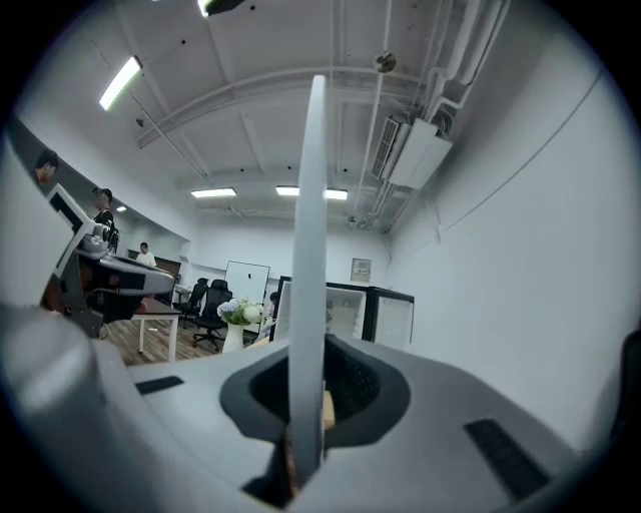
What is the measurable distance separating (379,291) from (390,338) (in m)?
0.246

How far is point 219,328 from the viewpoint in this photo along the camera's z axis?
207.0cm

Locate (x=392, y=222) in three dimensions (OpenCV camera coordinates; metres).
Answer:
(1.609, -0.813, 3.255)

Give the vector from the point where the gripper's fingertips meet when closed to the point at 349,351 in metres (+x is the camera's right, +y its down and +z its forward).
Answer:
(0.023, 0.001, -0.027)

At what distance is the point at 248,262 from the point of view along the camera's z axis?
3.603 meters

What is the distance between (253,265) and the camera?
11.485 feet

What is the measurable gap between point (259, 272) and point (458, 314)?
3.675 meters

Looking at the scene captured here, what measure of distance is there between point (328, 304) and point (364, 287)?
27.4 cm

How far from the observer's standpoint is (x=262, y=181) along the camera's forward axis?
8.850 ft

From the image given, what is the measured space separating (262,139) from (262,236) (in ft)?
7.569

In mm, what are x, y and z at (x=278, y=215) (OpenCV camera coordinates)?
(-1121, -1097, 3761)

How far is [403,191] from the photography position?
246.2cm

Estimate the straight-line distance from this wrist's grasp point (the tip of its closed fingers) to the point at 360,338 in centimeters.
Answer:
57.9

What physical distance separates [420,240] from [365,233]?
1.613 m

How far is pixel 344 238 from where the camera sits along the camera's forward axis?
3.667 metres

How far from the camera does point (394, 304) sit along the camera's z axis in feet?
2.184

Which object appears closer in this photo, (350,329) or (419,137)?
(350,329)

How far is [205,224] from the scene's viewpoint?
4007 millimetres

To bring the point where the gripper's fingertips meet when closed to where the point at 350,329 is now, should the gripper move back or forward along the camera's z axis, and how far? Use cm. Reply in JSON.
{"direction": "forward", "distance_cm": 66.4}

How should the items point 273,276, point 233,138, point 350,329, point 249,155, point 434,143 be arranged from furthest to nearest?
point 273,276 > point 249,155 > point 233,138 > point 434,143 > point 350,329

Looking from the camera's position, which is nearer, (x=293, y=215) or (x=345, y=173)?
(x=345, y=173)

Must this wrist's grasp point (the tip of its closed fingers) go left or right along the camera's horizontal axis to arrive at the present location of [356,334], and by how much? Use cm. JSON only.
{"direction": "right", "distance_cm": 16.9}

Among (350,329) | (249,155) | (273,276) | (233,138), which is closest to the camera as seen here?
(350,329)

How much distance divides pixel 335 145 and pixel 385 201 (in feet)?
4.531

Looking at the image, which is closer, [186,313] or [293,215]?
[186,313]

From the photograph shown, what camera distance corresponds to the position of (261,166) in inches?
97.76

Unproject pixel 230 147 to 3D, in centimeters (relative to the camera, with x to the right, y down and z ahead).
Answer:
(-167.8, -203.2, 216.5)
